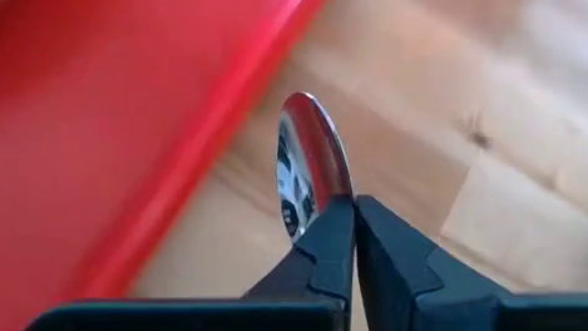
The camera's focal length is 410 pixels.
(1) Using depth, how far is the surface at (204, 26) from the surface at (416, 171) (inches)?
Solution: 4.7 in
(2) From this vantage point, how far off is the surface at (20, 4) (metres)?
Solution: 0.168 m
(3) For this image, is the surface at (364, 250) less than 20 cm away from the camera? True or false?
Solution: true
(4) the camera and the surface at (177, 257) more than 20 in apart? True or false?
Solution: false
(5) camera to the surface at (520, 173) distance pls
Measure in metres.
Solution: 0.200 m
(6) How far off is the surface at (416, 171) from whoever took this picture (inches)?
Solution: 7.6 in
